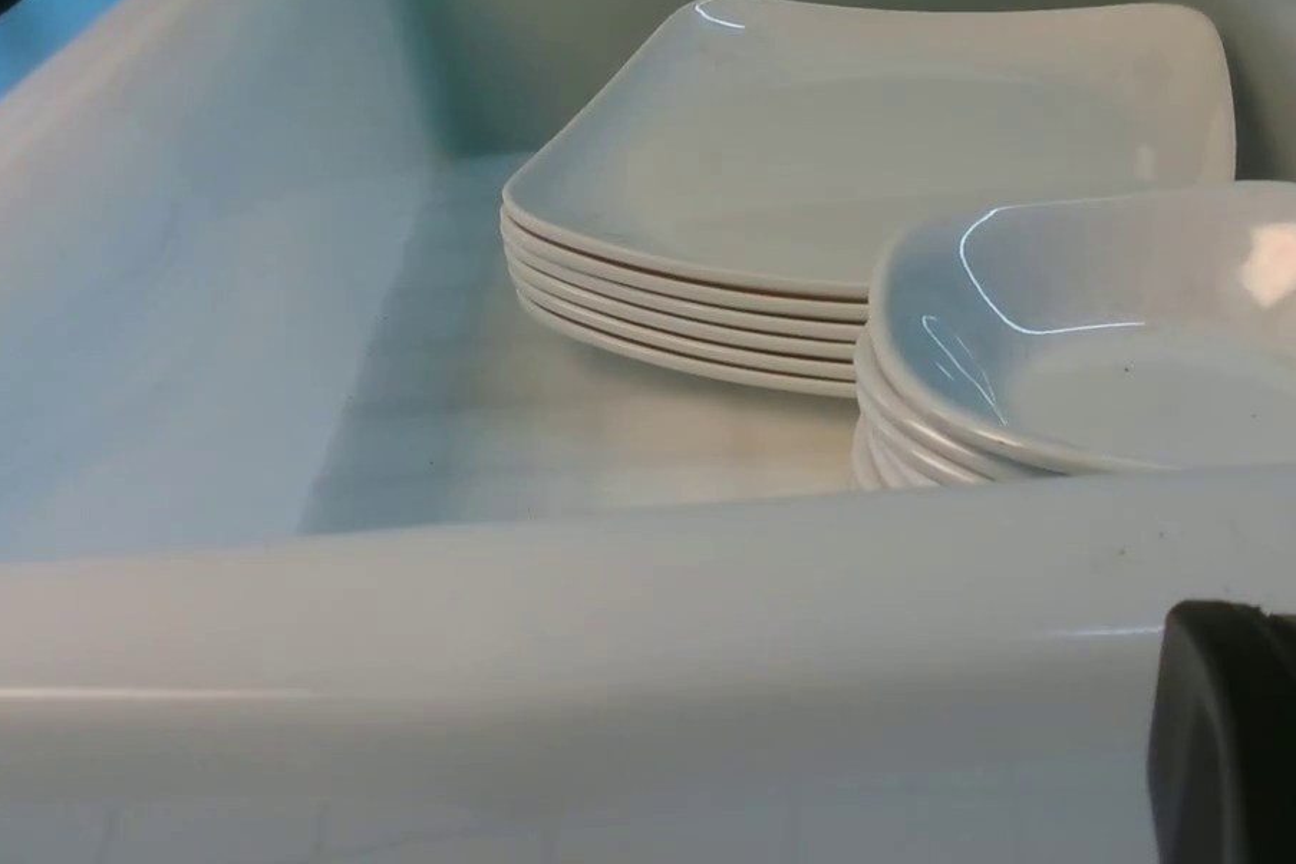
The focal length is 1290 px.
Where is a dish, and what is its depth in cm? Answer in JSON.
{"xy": [803, 122], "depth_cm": 50.6}
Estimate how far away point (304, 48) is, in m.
0.438
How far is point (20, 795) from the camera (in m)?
0.144
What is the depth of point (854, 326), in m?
0.377
